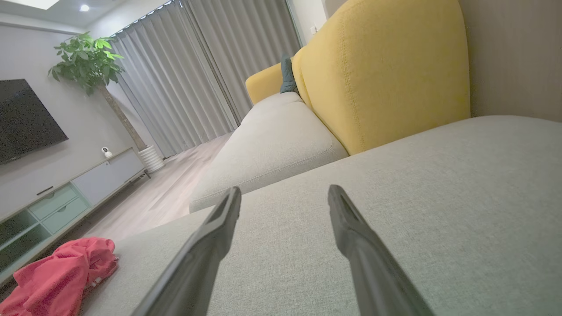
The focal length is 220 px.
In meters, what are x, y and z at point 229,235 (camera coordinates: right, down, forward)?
(-0.021, 0.024, 0.088)

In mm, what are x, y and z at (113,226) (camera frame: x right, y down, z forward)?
(-1476, 448, 1865)

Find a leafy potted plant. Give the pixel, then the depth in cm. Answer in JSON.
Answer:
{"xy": [88, 62], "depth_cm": 261.4}

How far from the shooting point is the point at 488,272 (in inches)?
6.91

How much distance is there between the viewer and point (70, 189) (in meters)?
1.986

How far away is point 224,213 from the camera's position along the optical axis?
0.091 metres

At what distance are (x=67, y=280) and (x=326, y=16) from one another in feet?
6.301

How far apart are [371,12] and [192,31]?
367.0 cm

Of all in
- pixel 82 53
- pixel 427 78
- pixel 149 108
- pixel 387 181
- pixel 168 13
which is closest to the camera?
pixel 387 181

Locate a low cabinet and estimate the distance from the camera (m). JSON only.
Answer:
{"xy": [79, 184], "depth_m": 2.069}

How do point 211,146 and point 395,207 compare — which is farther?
point 211,146

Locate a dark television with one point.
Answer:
(27,118)

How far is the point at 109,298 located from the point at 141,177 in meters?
3.424

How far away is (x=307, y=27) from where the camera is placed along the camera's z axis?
93.69 inches

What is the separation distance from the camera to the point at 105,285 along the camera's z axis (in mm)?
383

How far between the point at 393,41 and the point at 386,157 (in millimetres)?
271

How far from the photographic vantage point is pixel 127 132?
3145mm

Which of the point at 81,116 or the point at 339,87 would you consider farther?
the point at 81,116

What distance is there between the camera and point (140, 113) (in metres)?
3.743

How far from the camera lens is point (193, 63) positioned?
3412 millimetres
